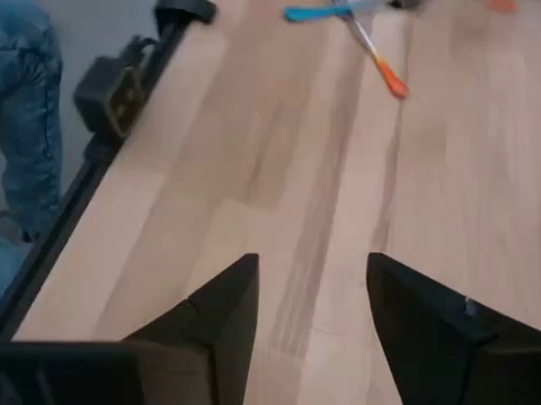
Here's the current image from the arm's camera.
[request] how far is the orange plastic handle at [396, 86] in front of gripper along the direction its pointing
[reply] 0.305 m
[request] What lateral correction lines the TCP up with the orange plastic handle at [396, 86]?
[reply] 0.111 m to the right
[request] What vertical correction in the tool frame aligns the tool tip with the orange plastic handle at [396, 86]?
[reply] 0.037 m up
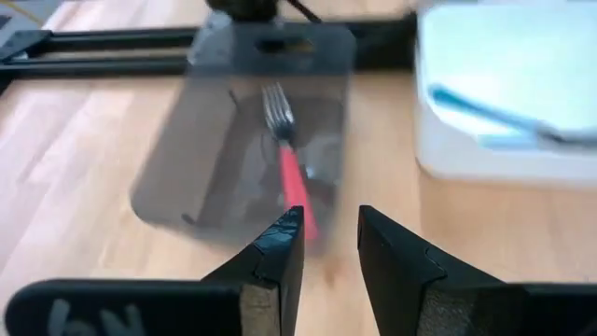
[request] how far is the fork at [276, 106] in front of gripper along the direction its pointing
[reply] 0.216 m
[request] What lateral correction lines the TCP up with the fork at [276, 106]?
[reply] 0.035 m to the left
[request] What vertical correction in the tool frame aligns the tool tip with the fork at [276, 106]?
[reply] 0.011 m up
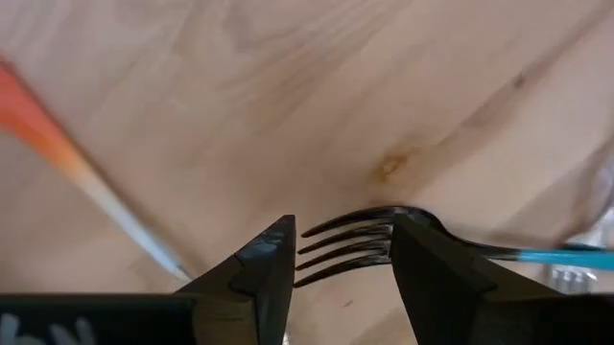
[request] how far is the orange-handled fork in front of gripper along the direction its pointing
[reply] 0.012 m
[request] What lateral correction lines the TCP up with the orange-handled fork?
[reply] 0.110 m to the left
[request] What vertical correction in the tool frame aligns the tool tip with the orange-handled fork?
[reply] 0.037 m up
